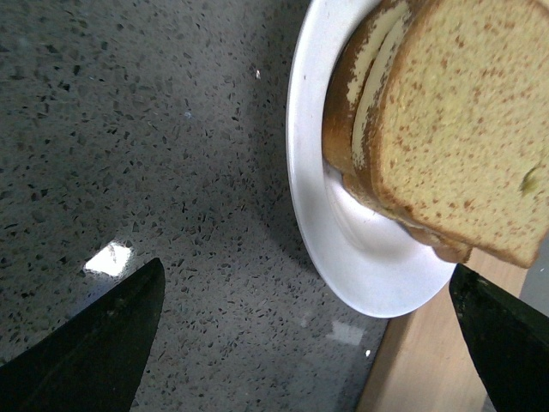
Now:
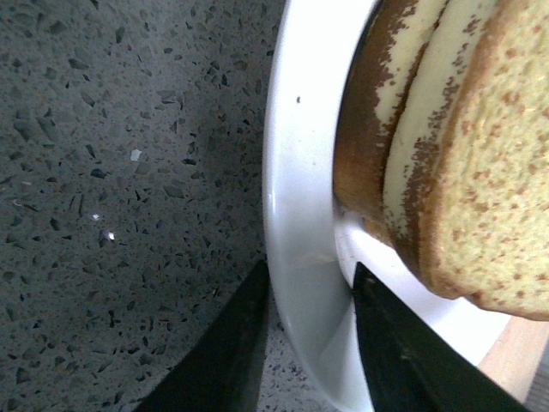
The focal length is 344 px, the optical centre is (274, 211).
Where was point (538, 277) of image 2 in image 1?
[449, 204]
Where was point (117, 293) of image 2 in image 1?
[189, 191]
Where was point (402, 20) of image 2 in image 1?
[362, 46]
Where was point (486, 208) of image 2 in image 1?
[409, 149]
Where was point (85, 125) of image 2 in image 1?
[186, 88]
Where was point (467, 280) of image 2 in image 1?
[401, 195]
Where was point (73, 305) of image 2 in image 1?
[166, 191]
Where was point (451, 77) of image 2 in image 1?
[384, 73]
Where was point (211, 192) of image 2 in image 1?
[245, 140]
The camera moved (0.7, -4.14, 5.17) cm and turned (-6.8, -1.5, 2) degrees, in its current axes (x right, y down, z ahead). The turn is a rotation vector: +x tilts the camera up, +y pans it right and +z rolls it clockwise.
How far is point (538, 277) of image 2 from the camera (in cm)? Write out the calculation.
Match in image 1: (449, 204)
Lens distortion: small
Without the rotation = (449, 204) rotated by (6.8, 1.5, -2) degrees = (461, 156)
Shift in y = 156 − 277 = -121 px
Pixels from centre = 156 − 211 = -55 px
Depth = (focal length × move down − pixels from centre × move ahead) ÷ shift = (344 × (-4.14) − (-55) × 5.17) ÷ (-121) = (-1424.16 − (-284.35)) ÷ (-121) = -1139.81 ÷ (-121) = 9.4 cm
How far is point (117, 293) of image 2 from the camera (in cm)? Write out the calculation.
Match in image 1: (189, 191)
Lens distortion: small
Without the rotation = (189, 191) rotated by (6.8, 1.5, -2) degrees = (196, 153)
Shift in y = 153 − 293 = -140 px
Pixels from centre = 153 − 211 = -58 px
Depth = (focal length × move down − pixels from centre × move ahead) ÷ shift = (344 × (-4.14) − (-58) × 5.17) ÷ (-140) = (-1424.16 − (-299.86)) ÷ (-140) = -1124.3 ÷ (-140) = 8.0 cm
